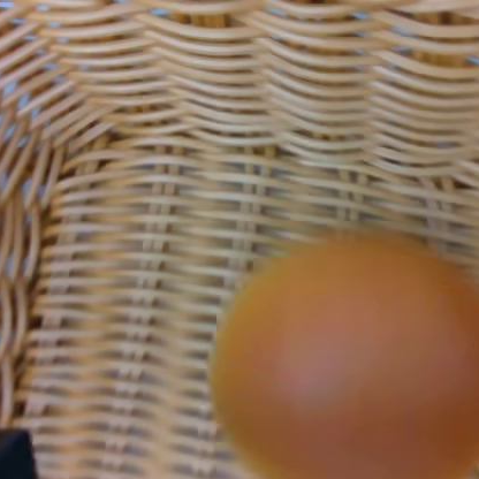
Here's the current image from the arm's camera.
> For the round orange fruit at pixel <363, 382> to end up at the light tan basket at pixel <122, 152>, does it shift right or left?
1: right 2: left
2: left
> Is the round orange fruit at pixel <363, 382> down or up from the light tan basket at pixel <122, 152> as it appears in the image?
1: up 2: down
2: down
